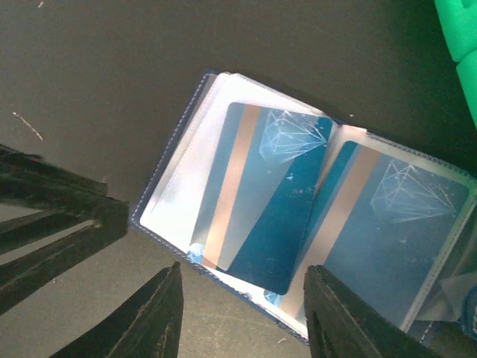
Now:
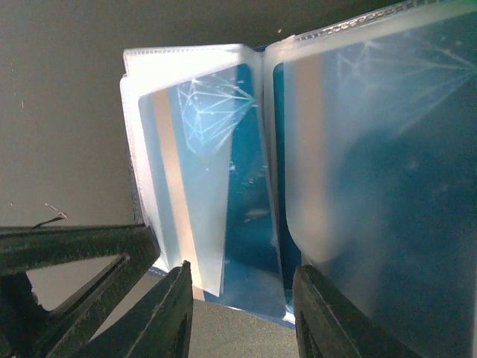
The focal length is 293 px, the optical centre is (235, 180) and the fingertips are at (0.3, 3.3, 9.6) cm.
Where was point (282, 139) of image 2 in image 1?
[334, 178]
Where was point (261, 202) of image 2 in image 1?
[302, 207]
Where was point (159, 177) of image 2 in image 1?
[221, 160]
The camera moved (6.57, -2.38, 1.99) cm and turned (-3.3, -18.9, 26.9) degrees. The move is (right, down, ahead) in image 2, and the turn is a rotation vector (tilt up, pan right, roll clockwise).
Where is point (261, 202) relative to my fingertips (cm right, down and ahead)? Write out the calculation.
Match in image 1: (302, 207)
Lens distortion: small
Corrected for the turn = (302, 207) rotated by (3.3, 18.9, -26.9) degrees = (415, 130)
Shift in x = 415 - 261 = 154 px
Pixels from centre = 415 - 235 = 180 px
Depth = (focal length * move right - pixels from centre * move ahead) / shift = (293 * 6.57 - 180 * 1.99) / 154 = (1925.01 - 358.2) / 154 = 1566.81 / 154 = 10.2 cm
Right of the camera = (x - centre x) * depth / focal length = (261 - 235) * 10.2 / 293 = 0.9 cm
Down from the camera = (y - centre y) * depth / focal length = (202 - 180) * 10.2 / 293 = 0.8 cm
From the fingertips = (right, down, depth) - fingertips = (0.9, 0.8, 10.2) - (0.3, 3.3, 9.6) = (0.6, -2.5, 0.6) cm
Between the fingers? no
